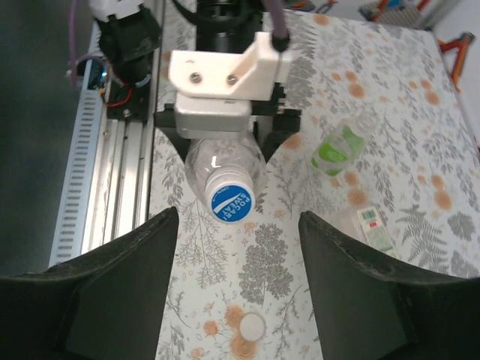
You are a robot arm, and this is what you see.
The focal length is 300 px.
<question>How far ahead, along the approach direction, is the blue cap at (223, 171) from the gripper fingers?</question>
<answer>Approximately 0.045 metres.</answer>
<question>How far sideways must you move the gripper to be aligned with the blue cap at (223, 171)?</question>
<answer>0.010 metres to the left.</answer>
